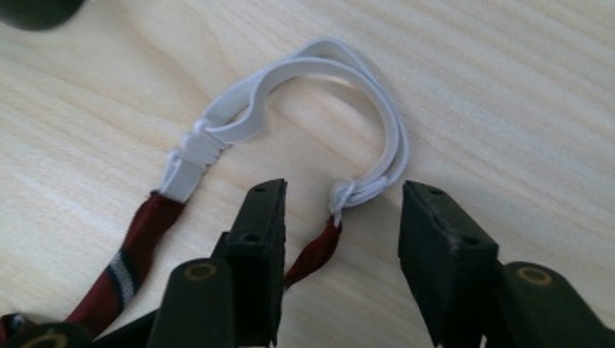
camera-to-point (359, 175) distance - 12.3 cm
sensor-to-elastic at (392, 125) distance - 12.0 cm
